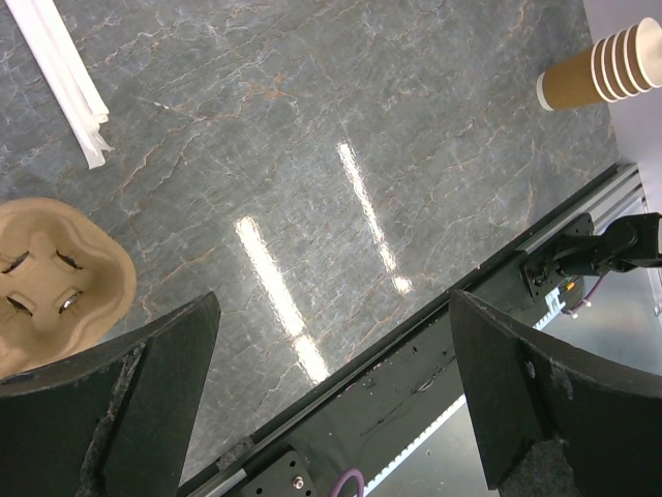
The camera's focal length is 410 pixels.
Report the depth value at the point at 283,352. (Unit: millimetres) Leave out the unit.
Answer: 422
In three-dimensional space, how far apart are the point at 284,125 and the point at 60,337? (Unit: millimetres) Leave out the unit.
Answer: 274
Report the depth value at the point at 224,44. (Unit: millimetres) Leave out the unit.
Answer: 389
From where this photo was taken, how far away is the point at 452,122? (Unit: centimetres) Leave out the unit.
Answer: 54
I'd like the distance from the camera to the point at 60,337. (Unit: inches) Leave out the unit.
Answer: 11
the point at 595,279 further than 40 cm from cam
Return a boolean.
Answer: True
